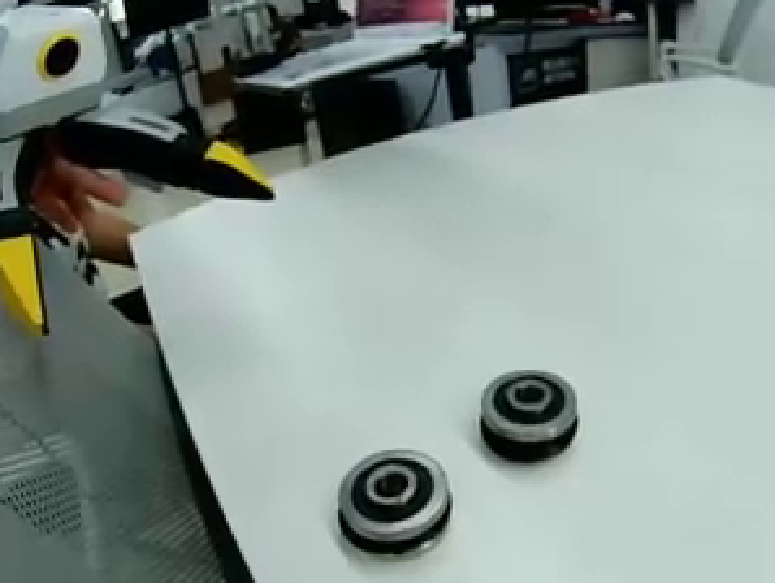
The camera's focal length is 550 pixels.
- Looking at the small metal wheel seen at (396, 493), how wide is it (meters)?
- 0.042 m
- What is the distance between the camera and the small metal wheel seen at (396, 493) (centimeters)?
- 20.0 cm
